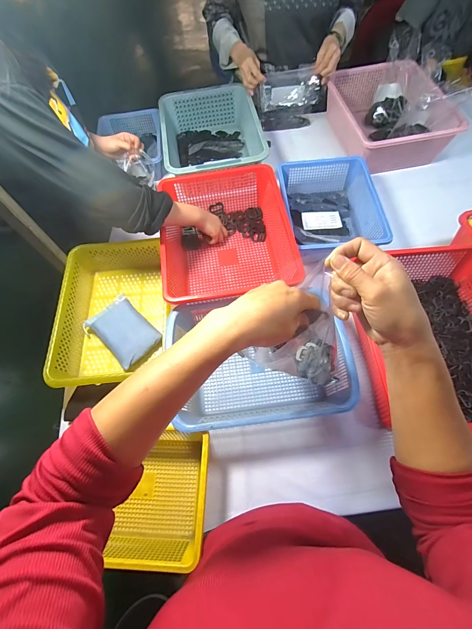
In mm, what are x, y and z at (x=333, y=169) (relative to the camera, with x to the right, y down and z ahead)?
(286, -422, 830)

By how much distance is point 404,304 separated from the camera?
0.830 feet

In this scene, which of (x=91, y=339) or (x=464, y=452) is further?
(x=91, y=339)

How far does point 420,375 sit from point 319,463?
37.3 centimetres

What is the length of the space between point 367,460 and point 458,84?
1604mm

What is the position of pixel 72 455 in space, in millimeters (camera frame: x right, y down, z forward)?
(-124, 106, 215)

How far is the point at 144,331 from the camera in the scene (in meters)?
0.668

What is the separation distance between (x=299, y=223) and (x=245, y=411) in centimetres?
53.2

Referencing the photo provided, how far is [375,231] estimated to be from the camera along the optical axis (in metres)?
0.728

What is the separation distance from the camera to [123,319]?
677mm

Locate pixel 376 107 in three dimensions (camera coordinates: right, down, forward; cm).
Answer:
(48.1, -70.7, 97.3)

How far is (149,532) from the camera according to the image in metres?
0.516

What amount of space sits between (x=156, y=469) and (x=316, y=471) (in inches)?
12.38

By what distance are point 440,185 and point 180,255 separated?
0.843 metres

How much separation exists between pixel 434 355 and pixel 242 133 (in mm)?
1045

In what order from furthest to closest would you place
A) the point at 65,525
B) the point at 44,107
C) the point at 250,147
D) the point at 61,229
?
the point at 250,147, the point at 61,229, the point at 44,107, the point at 65,525

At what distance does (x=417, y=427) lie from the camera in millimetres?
280

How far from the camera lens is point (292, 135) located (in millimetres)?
1030

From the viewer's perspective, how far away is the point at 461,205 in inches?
34.47

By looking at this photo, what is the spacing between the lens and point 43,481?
0.212 meters

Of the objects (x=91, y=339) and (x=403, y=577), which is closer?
(x=403, y=577)

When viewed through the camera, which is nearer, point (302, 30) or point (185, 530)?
point (185, 530)

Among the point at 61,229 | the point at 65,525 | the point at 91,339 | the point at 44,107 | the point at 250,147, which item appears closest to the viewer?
the point at 65,525
